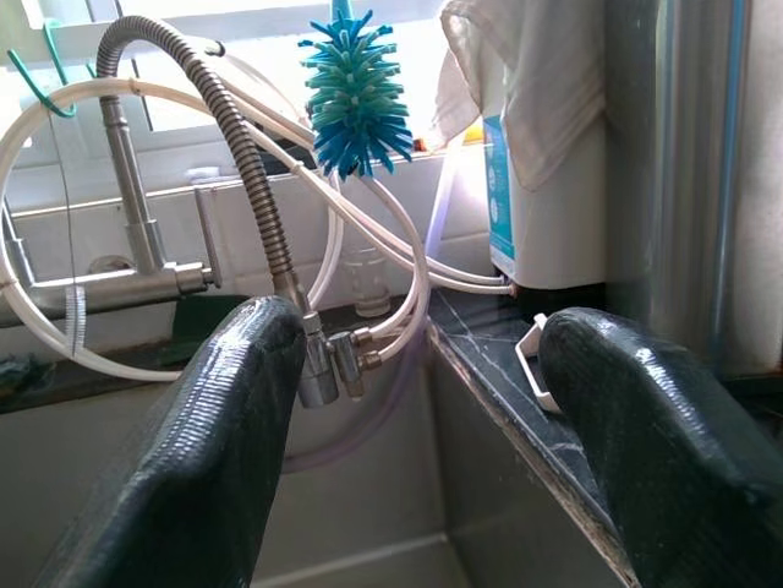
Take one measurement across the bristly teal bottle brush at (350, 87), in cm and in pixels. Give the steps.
True size ≈ 4.4 cm
Edge pixels: (315, 93), (392, 81)
Size in pixels = √((392 − 315)² + (93 − 81)²) = 78 px
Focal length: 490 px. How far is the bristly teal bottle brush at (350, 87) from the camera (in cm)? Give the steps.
Distance = focal length × true size ÷ size in pixels = 490 × 4.4 ÷ 78 = 27.6 cm
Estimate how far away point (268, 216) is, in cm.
26.1
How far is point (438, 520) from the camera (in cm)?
46.1
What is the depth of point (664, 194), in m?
0.234
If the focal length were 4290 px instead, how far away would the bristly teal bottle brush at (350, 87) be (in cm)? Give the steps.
Distance = focal length × true size ÷ size in pixels = 4290 × 4.4 ÷ 78 = 242.0 cm
